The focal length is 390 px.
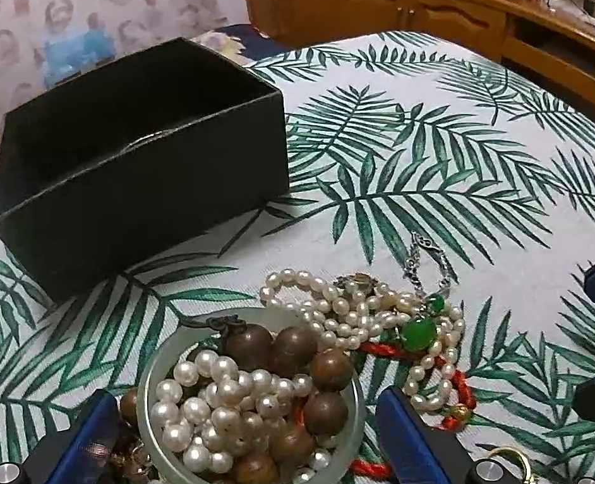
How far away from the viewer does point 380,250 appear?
0.168 meters

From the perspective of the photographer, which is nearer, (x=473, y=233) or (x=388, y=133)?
(x=473, y=233)

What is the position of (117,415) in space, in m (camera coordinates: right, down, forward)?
(-0.054, 0.052, 0.100)

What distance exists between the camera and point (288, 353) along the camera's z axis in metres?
0.115

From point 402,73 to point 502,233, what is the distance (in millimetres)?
185

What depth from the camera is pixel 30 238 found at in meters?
0.124

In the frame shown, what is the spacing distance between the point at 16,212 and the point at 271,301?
0.338ft

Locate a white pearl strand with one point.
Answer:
(224,404)

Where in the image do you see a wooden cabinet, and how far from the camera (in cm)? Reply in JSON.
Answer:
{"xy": [439, 6], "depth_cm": 108.3}

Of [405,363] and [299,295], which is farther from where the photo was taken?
[299,295]

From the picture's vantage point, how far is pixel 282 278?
0.156 meters

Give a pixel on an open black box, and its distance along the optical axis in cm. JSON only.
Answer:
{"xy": [148, 189], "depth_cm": 14.5}

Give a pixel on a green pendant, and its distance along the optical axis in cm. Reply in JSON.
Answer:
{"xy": [420, 331], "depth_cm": 12.8}

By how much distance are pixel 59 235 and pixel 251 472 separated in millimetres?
113

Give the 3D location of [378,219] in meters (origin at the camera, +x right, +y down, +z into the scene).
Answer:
(0.038, -0.011, 0.182)

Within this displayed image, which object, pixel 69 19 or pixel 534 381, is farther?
pixel 69 19

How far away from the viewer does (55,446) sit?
69 mm

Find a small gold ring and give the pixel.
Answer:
(511, 455)

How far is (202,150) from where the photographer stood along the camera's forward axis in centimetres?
14.9

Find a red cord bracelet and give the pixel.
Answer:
(464, 396)

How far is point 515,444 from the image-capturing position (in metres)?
0.108

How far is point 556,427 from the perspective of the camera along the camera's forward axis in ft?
0.362

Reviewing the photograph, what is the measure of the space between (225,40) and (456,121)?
4.051 feet
